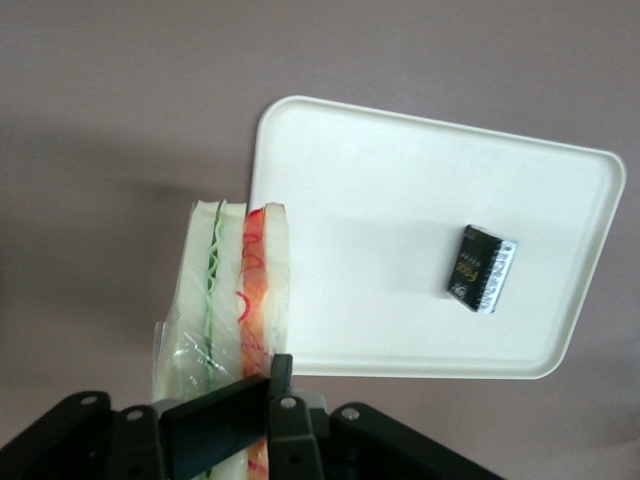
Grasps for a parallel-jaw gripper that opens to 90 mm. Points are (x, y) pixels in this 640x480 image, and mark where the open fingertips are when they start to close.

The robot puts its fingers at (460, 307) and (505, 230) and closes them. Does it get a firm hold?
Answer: Yes

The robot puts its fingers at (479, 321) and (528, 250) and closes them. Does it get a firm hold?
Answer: No

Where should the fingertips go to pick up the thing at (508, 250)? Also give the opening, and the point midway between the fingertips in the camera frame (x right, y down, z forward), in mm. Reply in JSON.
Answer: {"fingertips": [[457, 305], [497, 226]], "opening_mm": 87, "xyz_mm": [153, 22, 383]}

